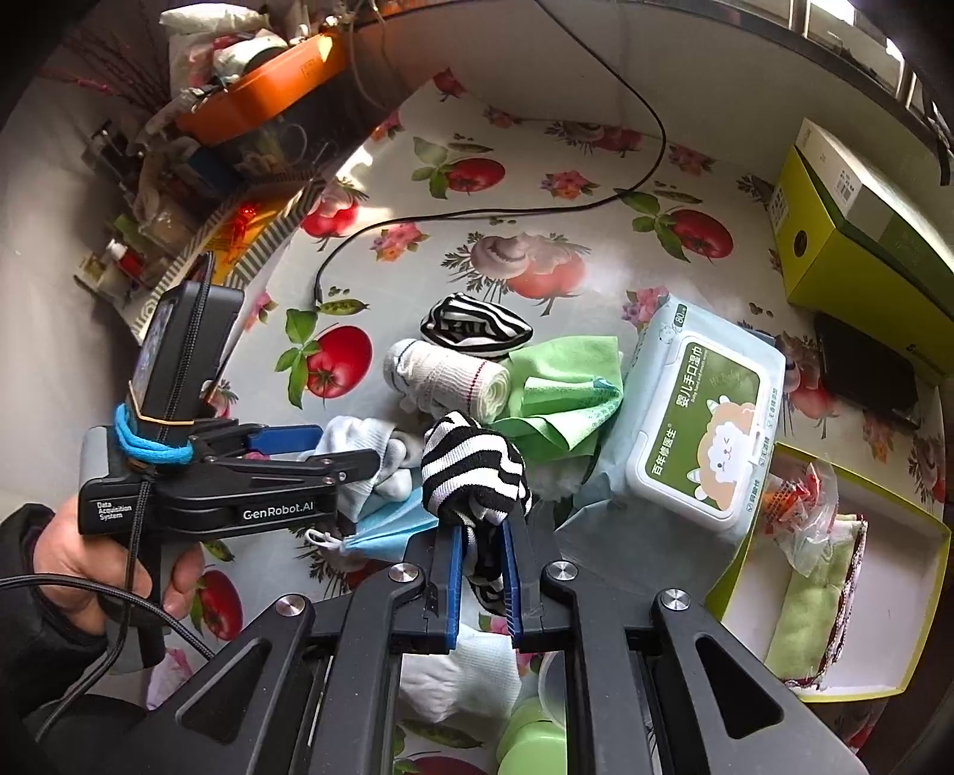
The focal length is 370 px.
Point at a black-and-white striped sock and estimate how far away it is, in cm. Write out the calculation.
Pixel: (482, 329)
Edges: (429, 312), (525, 343)
Size in pixels = √((525 − 429)² + (343 − 312)²) = 101 px
Physical size ≈ 7.1 cm
Distance = focal length × physical size / size in pixels = 370 × 7.1 / 101 = 26.0 cm
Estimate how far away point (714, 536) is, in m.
0.138
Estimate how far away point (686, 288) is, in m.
0.252
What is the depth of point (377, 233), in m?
0.340
